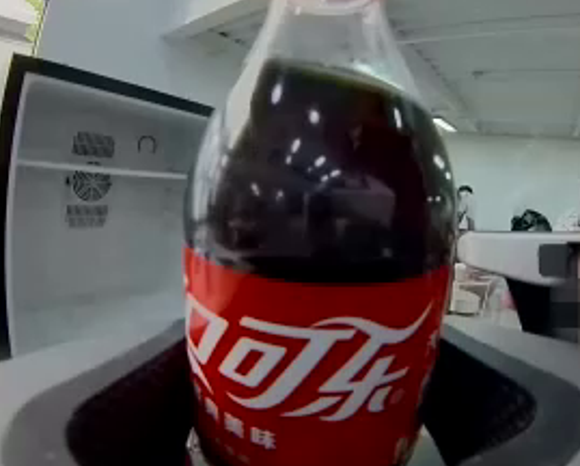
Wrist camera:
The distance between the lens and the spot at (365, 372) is 6.9 cm.
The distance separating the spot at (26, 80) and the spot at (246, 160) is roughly 44.6 cm.
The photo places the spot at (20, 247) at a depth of 52.9 cm.
